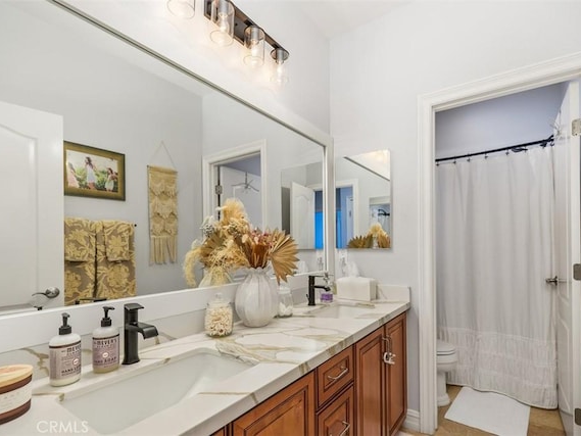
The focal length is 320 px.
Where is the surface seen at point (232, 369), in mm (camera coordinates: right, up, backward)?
(-198, -517, -1095)

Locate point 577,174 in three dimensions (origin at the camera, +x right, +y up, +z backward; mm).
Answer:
(1499, 229, -1610)

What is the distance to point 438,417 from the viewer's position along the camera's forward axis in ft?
6.90

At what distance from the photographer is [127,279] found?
1.16 meters

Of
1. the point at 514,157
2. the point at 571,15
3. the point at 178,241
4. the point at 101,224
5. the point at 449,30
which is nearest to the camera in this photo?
the point at 101,224

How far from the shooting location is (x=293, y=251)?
4.98ft

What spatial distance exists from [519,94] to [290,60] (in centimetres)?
203

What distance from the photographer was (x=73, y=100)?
3.40 feet

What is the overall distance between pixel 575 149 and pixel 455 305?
153cm

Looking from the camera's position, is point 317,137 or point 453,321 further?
point 453,321

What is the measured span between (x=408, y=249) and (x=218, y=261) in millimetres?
1250

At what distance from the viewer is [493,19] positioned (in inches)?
70.3

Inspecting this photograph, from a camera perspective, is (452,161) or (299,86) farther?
(452,161)

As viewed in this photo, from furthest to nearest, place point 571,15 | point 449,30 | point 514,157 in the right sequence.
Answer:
1. point 514,157
2. point 449,30
3. point 571,15

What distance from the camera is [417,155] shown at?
6.58 feet

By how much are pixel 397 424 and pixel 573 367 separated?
99cm

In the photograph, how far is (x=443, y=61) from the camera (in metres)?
1.96

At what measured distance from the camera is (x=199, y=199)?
141cm

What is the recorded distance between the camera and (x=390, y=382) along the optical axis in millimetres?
1729

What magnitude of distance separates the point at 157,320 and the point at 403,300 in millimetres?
1462

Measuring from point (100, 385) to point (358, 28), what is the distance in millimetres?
2510

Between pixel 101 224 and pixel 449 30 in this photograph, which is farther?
pixel 449 30

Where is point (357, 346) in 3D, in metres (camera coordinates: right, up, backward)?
(0.30, -0.56, -1.38)
